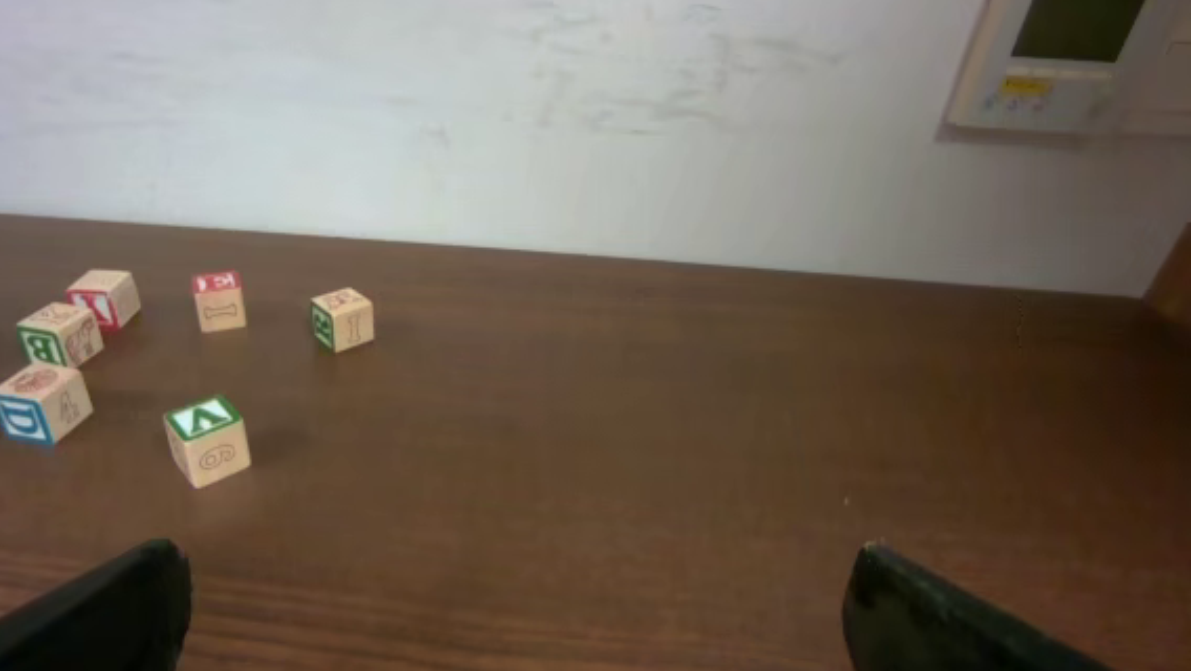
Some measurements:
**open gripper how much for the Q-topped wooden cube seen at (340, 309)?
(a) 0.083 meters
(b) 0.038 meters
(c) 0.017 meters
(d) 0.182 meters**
(b) 0.038 meters

